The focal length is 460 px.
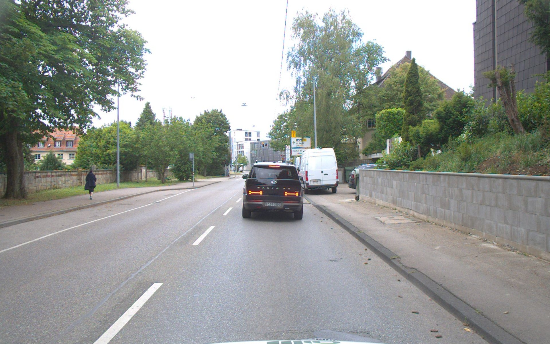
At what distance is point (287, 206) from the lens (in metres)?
13.3

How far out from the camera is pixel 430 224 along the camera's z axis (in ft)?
36.9

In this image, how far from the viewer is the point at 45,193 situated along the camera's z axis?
29.1 m

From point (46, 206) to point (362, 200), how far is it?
14.1 m

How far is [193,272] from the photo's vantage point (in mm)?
6823

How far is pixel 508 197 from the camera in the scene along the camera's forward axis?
8086 millimetres

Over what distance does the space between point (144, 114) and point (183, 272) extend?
70918mm

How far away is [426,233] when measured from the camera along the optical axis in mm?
9788

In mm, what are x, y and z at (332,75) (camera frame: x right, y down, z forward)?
(4867, -8193, 42454)

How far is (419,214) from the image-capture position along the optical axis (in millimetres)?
12840

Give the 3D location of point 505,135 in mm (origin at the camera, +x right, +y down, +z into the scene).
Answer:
(7002, -1009, 14342)

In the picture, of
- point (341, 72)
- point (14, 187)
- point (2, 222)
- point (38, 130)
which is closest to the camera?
point (2, 222)

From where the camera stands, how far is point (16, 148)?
23463 millimetres

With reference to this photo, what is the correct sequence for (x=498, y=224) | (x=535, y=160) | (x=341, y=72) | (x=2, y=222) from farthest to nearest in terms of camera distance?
(x=341, y=72), (x=2, y=222), (x=535, y=160), (x=498, y=224)

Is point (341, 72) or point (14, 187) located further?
point (341, 72)

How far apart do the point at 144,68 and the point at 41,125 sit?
22.5ft

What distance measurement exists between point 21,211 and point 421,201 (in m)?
15.2

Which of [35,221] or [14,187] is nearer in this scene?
[35,221]

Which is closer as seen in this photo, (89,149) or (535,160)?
(535,160)

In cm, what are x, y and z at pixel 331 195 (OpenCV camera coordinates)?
(286, 138, 2524)

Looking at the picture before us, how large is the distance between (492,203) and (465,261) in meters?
2.07

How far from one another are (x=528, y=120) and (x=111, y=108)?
66.6 ft

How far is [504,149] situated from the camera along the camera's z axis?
1216 centimetres
